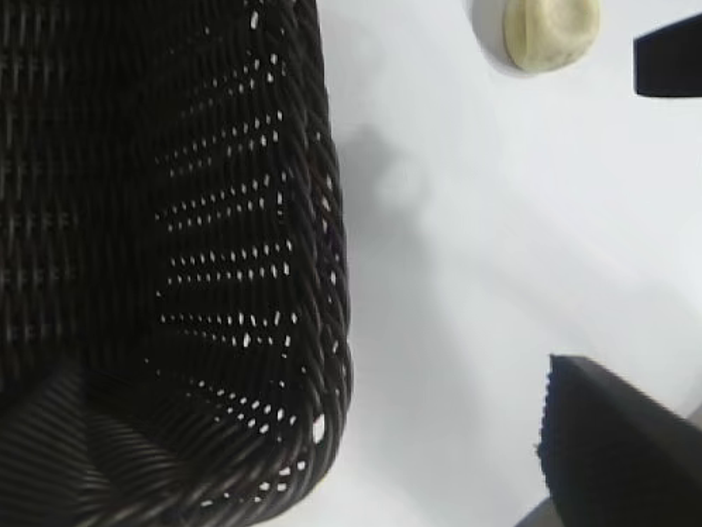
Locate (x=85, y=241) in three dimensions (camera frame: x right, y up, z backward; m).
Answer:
(-0.110, 0.009, -0.297)

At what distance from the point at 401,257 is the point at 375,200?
0.04 metres

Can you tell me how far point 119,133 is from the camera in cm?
31.4

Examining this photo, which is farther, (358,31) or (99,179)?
(358,31)

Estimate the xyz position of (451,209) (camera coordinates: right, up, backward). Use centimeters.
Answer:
(6.3, 3.4, -46.1)

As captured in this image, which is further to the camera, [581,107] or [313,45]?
[581,107]

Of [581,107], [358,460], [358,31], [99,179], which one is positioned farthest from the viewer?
[581,107]

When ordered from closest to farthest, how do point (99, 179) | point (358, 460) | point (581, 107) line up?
point (99, 179) < point (358, 460) < point (581, 107)

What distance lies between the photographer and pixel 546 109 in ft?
1.77

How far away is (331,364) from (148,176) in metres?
0.14

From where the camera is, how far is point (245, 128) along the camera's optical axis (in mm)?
269

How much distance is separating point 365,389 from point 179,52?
0.20 metres

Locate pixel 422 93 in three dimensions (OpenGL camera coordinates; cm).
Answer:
(4.6, 11.0, -47.1)

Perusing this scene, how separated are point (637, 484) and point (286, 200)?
168 millimetres

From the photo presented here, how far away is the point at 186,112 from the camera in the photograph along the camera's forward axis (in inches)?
11.75

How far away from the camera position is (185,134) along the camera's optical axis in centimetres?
29.8

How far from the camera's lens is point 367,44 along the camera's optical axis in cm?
45.3

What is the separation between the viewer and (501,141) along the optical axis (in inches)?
19.83

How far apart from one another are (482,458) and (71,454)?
13.59 inches

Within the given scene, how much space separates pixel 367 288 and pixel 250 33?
17.8cm

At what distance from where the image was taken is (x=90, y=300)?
0.963ft

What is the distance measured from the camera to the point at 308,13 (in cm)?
26.2

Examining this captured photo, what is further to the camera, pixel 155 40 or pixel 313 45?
pixel 155 40
